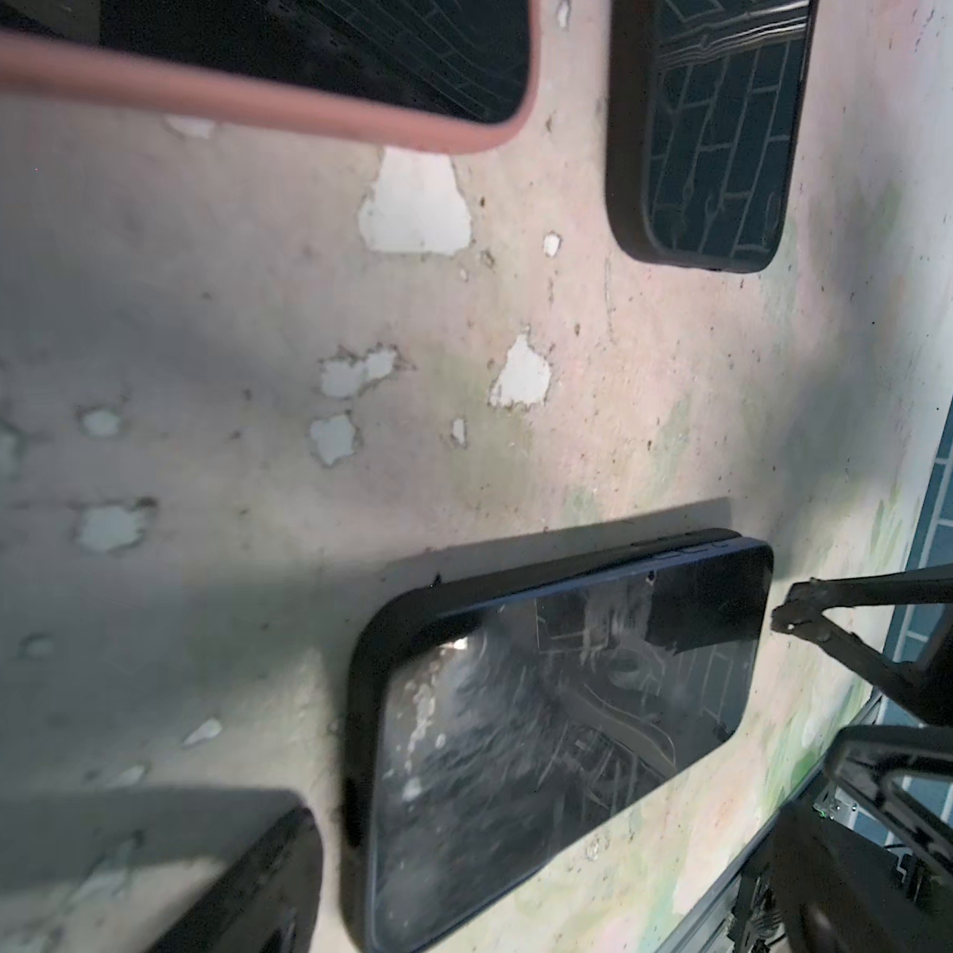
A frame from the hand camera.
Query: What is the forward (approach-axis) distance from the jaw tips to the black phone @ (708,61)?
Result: 8.4 centimetres.
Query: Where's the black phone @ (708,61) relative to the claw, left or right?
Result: Right.
